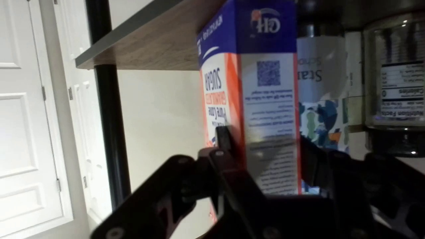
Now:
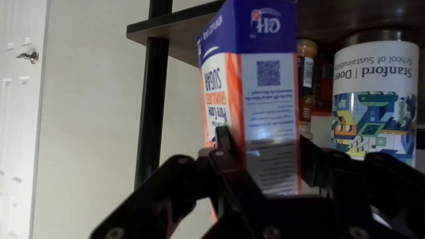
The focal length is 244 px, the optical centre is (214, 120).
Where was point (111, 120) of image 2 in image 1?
[149, 113]
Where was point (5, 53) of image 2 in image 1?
[71, 63]
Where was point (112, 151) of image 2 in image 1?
[154, 140]
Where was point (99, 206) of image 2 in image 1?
hidden
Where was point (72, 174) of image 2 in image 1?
[132, 161]
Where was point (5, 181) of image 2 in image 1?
[93, 168]
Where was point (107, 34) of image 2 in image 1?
hidden
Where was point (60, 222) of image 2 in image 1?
hidden
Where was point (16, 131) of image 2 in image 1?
[90, 128]
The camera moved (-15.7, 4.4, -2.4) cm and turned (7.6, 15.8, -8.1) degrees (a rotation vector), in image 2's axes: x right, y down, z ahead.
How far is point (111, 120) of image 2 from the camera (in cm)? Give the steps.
In image 1: (149, 113)
Lens distortion: small
With the camera's turn undone = (149, 113) rotated by (-7.6, -15.8, 8.1) degrees = (68, 131)
Shift in x = 68 - 111 = -43 px
Pixels from centre = 68 - 214 = -146 px
Depth = (focal length * move right - pixels from centre * move ahead) / shift = (244 * (-15.7) - (-146) * (-2.4)) / (-43) = (-3830.8 - 350.4) / (-43) = -4181.2 / (-43) = 97.2 cm
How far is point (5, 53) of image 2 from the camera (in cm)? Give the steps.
In image 1: (71, 63)
Lens distortion: small
With the camera's turn undone = (71, 63) rotated by (-7.6, -15.8, 8.1) degrees = (-23, 59)
Shift in x = -23 - 5 = -28 px
Pixels from centre = -23 - 214 = -237 px
Depth = (focal length * move right - pixels from centre * move ahead) / shift = (244 * (-15.7) - (-237) * (-2.4)) / (-28) = (-3830.8 - 568.8) / (-28) = -4399.6 / (-28) = 157.1 cm
